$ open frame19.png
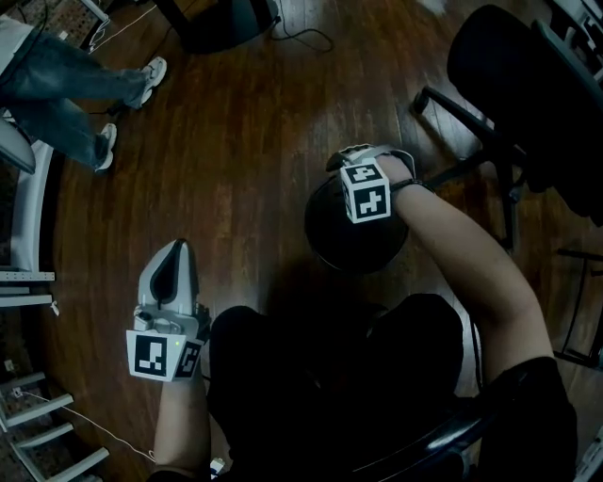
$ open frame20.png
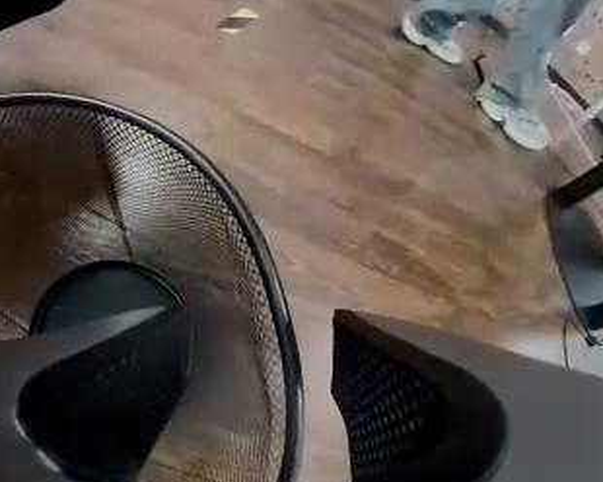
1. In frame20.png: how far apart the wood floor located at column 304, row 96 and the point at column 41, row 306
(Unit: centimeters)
55 cm
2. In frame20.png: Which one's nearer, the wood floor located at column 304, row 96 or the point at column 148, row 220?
the point at column 148, row 220
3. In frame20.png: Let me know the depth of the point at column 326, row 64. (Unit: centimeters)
60 cm
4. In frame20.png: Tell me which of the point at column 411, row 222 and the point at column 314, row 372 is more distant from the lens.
the point at column 411, row 222
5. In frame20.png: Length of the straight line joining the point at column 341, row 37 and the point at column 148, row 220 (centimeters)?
70 cm
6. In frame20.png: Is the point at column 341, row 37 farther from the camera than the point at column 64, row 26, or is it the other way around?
the point at column 341, row 37
